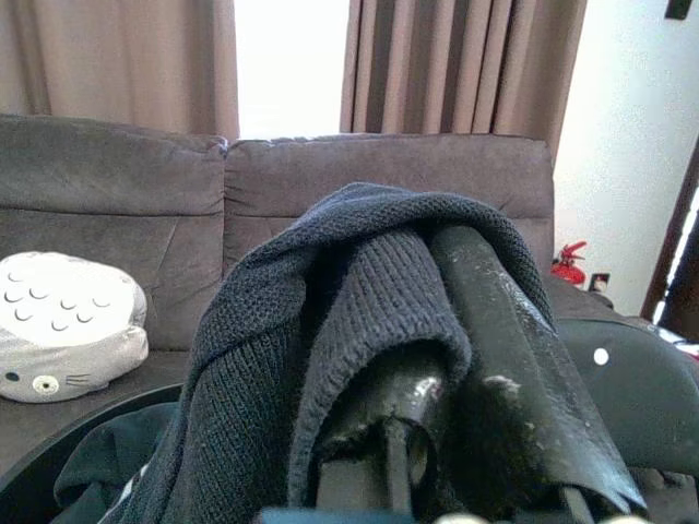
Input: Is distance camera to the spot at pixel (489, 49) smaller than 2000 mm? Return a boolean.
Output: true
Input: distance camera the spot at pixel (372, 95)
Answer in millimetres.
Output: Close to 1227 mm.
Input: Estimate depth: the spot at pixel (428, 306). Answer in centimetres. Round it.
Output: 6 cm or so.
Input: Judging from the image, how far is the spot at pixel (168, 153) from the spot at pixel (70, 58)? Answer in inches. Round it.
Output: Looks like 18 in.
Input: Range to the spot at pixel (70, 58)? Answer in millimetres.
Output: 1119 mm, roughly.
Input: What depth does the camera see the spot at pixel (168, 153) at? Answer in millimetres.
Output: Close to 941 mm.
